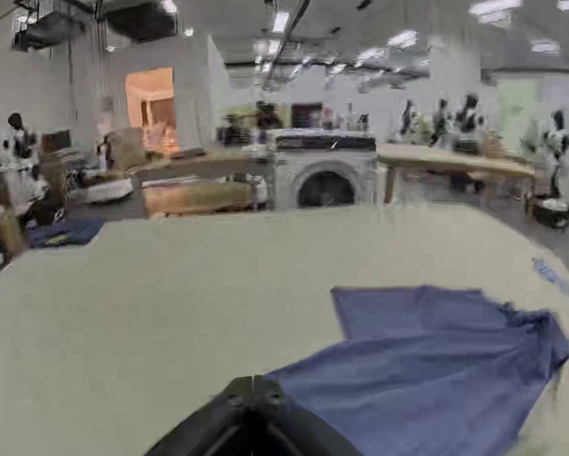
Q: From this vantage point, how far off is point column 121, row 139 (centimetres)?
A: 133.6 centimetres
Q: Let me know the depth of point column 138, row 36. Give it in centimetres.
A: 439.4 centimetres
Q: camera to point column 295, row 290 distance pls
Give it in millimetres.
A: 581 millimetres
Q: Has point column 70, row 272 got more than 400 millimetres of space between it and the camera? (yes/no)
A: Yes
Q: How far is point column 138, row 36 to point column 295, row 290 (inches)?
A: 251.2 inches
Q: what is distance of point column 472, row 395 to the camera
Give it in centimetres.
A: 30.7 centimetres
